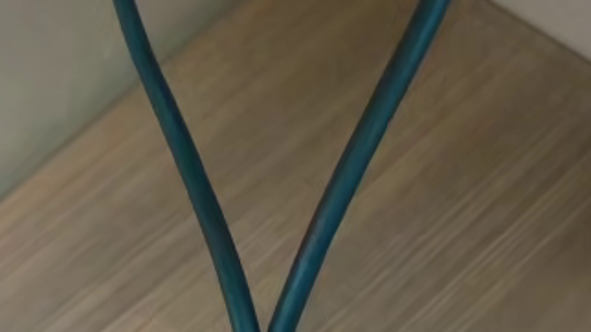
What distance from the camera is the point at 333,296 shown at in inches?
14.00

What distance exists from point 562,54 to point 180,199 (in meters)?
0.274

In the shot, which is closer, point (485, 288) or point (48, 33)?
point (485, 288)

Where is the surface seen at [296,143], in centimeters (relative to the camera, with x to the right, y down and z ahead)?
(0.0, -1.4, 40.7)

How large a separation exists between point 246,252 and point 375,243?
80 millimetres

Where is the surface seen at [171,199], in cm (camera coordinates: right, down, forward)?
(-8.4, 2.3, 39.8)

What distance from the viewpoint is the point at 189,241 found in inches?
15.09

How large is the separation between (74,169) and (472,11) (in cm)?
30.5

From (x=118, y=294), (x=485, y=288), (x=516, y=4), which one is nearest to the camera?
(x=485, y=288)

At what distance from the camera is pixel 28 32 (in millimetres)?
372

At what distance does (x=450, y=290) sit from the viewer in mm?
349

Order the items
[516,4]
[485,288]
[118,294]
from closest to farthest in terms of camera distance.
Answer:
[485,288], [118,294], [516,4]

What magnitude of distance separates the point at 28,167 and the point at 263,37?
0.654 ft

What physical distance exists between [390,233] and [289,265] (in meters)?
0.065

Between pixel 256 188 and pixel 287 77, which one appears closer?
pixel 256 188

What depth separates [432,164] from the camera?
0.388 m

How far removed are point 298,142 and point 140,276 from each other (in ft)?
0.450

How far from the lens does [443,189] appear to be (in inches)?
14.92

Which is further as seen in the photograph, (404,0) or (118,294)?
(404,0)

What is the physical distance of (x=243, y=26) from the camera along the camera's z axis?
18.04 inches

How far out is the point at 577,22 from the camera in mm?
397

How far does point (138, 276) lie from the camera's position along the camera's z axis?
0.376 metres

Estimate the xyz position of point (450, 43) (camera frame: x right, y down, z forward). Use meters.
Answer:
(0.108, -0.085, 0.429)
